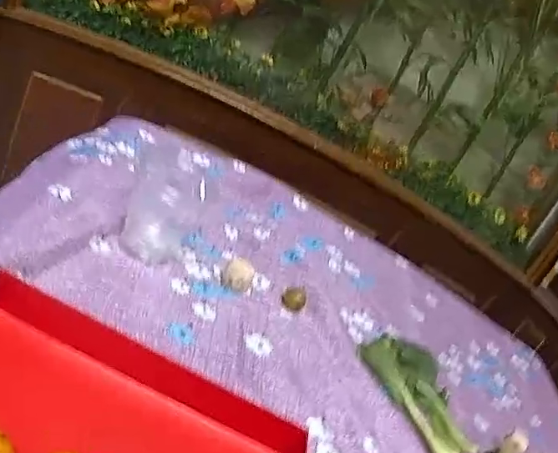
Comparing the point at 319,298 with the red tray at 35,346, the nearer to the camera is the red tray at 35,346.
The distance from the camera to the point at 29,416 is 25.0 cm.
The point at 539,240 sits 157.6 cm from the camera.
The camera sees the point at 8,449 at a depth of 20.3 cm.
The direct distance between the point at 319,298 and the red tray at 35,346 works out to 33.8 cm.
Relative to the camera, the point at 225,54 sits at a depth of 137.1 cm.
